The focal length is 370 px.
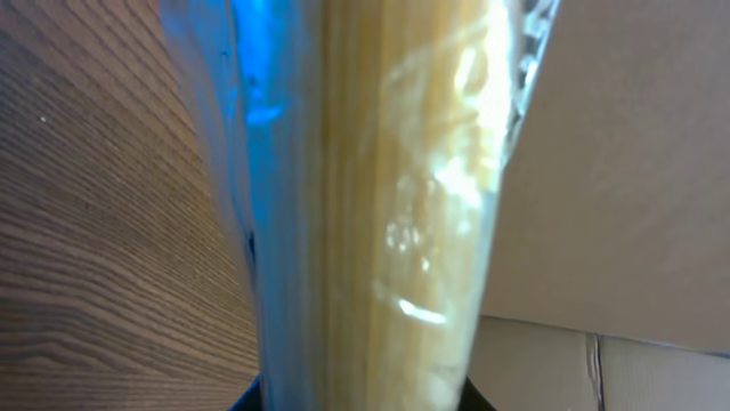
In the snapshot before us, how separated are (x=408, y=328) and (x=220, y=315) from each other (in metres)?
0.221

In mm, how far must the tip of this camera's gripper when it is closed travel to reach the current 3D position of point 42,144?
136

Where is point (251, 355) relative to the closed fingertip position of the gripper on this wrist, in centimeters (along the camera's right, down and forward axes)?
(-8.8, 8.7, 20.1)

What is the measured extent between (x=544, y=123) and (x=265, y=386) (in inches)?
9.02

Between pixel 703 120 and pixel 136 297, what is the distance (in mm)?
321

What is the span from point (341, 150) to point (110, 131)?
15.0 cm

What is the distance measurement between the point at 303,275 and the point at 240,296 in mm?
232

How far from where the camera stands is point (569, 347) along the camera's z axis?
0.695m

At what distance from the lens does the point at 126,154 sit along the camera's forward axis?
169mm

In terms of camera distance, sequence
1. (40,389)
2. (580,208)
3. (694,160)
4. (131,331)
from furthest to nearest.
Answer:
(580,208), (694,160), (131,331), (40,389)

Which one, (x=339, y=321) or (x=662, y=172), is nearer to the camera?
(x=339, y=321)

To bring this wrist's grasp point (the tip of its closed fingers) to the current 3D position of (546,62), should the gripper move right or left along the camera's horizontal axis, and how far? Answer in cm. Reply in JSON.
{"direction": "right", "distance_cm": 9.8}

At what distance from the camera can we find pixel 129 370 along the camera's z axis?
180mm

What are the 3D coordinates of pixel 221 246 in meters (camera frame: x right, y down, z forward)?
(-0.093, 0.028, 0.247)

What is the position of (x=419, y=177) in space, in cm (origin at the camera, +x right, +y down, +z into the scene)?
(0.9, -0.4, 6.0)

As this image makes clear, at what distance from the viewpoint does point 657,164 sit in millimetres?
248

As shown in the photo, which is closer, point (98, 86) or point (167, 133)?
point (98, 86)

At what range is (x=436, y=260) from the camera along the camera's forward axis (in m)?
0.064

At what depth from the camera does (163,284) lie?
19.8 centimetres

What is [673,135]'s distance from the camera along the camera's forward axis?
0.729 ft

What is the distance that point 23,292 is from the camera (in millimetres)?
133

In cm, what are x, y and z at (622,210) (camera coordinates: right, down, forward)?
(21.6, 0.6, 30.4)

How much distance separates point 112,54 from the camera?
0.159m

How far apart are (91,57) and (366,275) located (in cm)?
16.0

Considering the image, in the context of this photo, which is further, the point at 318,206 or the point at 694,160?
the point at 694,160

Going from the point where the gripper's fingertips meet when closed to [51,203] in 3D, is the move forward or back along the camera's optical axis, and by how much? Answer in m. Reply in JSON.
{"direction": "forward", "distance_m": 0.045}

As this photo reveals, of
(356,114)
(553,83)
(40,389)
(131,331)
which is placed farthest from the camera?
(553,83)
